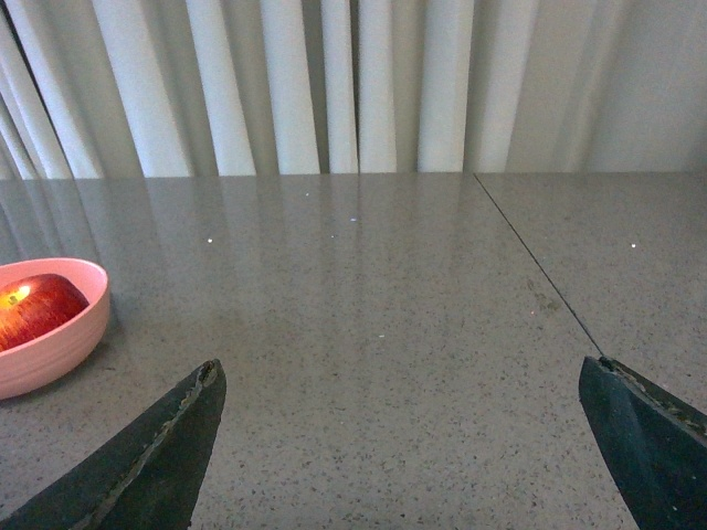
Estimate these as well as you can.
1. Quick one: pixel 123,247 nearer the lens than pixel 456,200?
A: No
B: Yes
B
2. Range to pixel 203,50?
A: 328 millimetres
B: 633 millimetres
B
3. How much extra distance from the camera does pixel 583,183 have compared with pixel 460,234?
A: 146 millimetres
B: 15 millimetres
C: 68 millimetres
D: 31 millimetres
A
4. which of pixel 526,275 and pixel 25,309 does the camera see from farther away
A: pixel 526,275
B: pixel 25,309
A
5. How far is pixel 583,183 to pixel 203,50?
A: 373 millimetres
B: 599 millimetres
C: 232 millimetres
B
